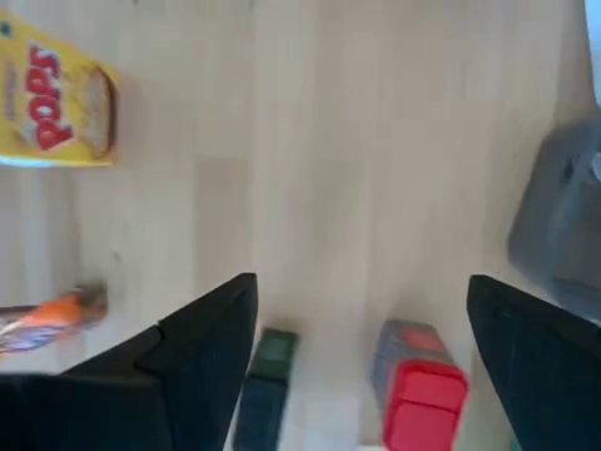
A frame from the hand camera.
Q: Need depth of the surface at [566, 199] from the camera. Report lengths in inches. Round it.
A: Close to 10 inches.
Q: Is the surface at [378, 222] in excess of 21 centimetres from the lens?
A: Yes
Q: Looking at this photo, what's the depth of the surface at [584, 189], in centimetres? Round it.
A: Around 31 centimetres.
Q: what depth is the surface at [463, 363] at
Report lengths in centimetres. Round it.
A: Estimated at 33 centimetres.
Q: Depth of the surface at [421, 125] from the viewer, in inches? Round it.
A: Looks like 12 inches.
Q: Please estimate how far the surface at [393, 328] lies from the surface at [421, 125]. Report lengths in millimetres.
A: I'd say 161 millimetres.
